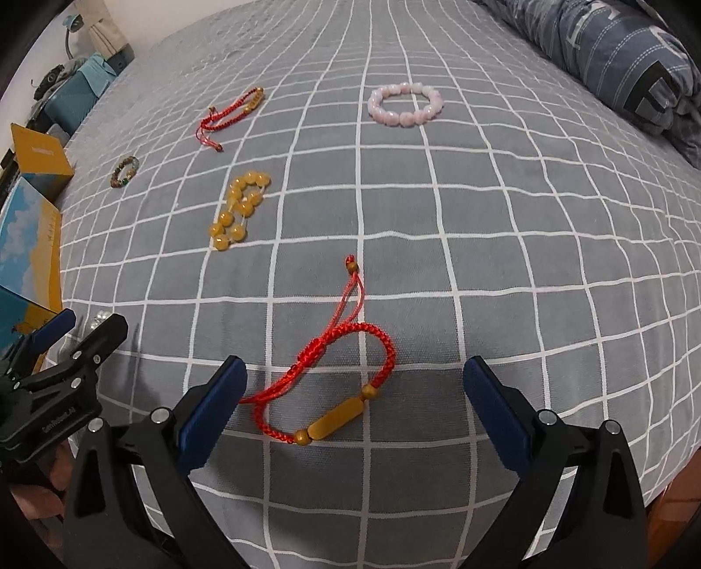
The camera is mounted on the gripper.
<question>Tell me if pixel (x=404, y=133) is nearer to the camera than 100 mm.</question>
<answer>nope</answer>
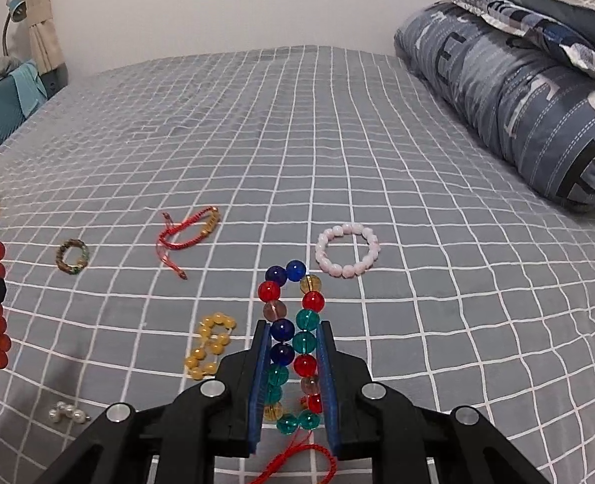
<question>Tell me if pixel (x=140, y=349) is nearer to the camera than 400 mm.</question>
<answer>yep</answer>
